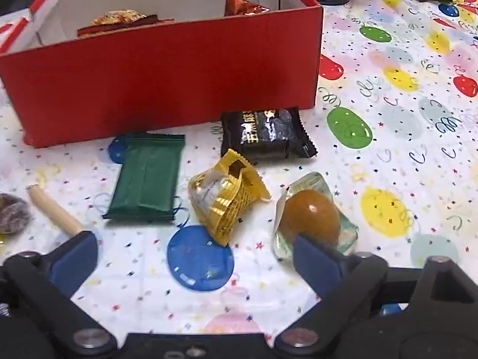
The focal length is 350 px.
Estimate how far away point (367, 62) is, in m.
0.375
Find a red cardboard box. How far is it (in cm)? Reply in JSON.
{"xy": [167, 81], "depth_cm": 28.0}
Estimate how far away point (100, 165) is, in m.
0.295
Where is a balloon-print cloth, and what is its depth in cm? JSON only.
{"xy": [417, 134], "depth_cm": 28.5}
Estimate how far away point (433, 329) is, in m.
0.050
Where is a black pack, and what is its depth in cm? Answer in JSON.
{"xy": [265, 128], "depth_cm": 27.2}
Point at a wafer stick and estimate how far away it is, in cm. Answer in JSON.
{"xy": [55, 210], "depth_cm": 25.4}
